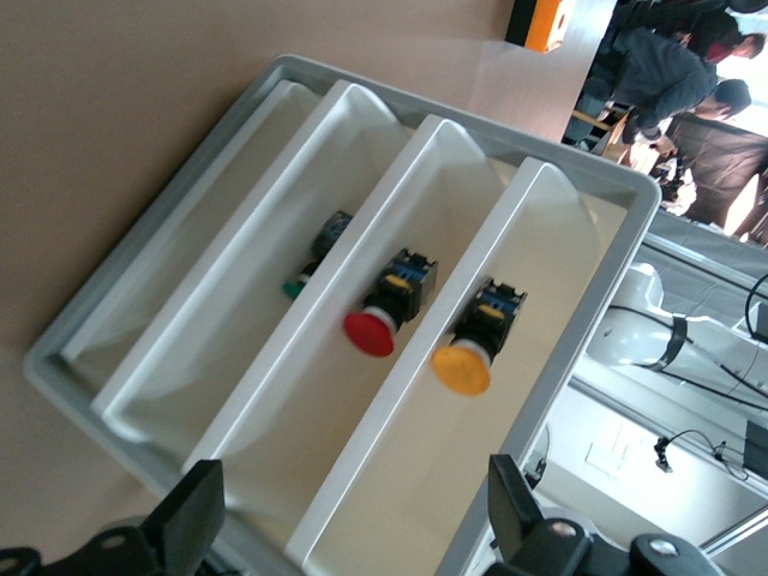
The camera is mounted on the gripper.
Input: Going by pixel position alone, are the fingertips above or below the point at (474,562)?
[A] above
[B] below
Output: A
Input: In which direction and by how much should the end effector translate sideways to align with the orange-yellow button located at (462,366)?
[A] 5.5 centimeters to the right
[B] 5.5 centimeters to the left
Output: A
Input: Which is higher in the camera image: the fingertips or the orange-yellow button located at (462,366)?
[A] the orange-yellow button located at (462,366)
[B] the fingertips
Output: A
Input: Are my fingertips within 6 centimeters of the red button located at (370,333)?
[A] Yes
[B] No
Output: B
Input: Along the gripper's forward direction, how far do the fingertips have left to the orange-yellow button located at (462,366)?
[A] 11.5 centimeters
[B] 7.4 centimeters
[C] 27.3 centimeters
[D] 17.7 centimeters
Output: A
